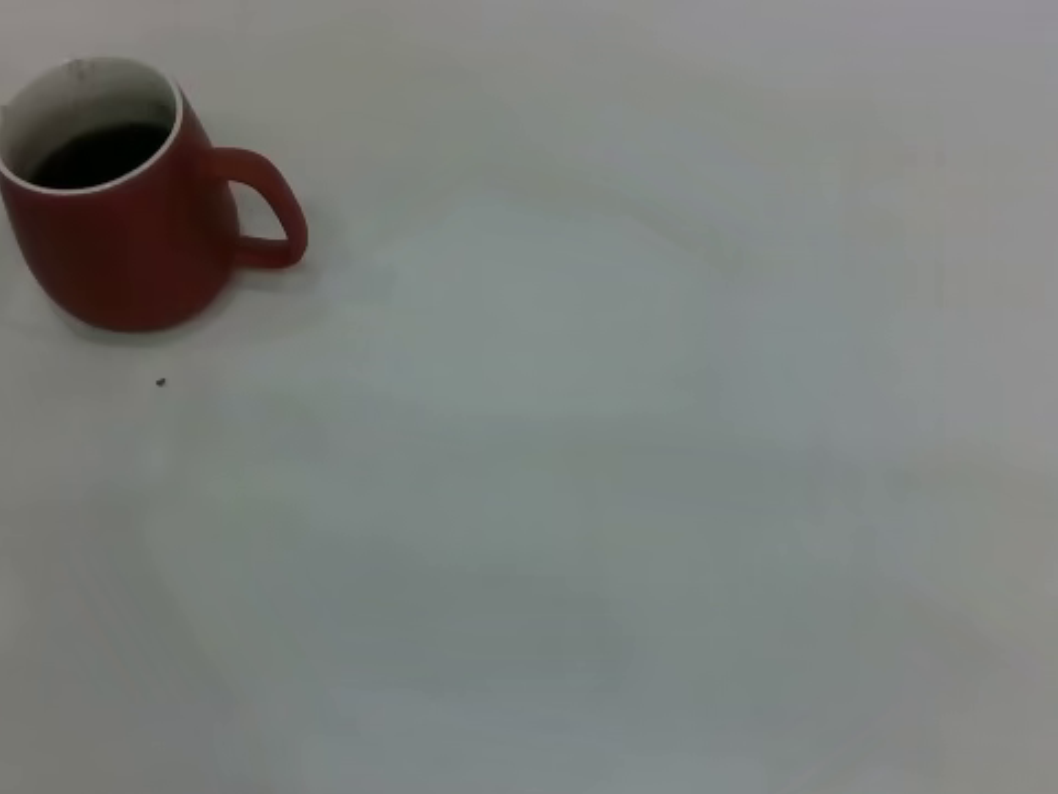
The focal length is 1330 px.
the cup at column 119, row 218 width across (centimeters):
9.2
the cup at column 119, row 218 z distance from camera (centimeters):
53.8
